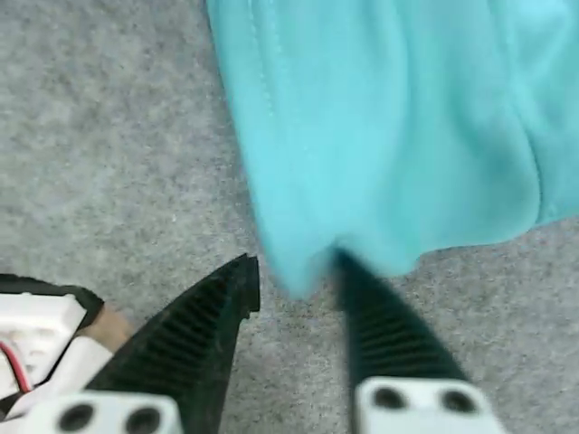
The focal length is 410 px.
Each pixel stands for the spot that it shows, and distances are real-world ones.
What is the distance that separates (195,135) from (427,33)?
0.081m

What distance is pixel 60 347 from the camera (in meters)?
0.149

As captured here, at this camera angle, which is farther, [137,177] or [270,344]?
[270,344]

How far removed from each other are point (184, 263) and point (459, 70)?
118mm

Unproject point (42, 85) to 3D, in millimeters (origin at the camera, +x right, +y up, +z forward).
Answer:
(-75, 39, 128)

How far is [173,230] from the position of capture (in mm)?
152

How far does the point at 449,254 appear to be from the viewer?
166mm

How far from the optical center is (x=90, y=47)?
12.5 centimetres

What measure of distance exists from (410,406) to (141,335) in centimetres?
5.8

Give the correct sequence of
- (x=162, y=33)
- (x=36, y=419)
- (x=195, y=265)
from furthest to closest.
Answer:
(x=195, y=265) → (x=162, y=33) → (x=36, y=419)

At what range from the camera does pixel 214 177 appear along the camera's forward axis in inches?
5.71

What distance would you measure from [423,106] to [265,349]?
116 millimetres

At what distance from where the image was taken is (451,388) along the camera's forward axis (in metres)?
0.079

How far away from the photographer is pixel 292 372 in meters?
0.183

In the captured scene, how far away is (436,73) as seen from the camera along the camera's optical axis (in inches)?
5.33

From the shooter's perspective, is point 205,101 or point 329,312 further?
point 329,312

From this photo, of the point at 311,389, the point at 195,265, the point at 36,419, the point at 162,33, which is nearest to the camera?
the point at 36,419

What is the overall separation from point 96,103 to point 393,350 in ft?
0.373

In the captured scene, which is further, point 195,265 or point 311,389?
point 311,389

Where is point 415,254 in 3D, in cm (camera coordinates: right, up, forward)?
(5.1, -1.7, 16.1)

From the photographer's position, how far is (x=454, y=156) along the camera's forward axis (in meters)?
0.146

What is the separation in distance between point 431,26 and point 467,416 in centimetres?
11.1

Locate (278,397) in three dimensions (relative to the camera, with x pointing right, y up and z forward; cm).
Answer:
(-0.3, -8.4, 18.8)
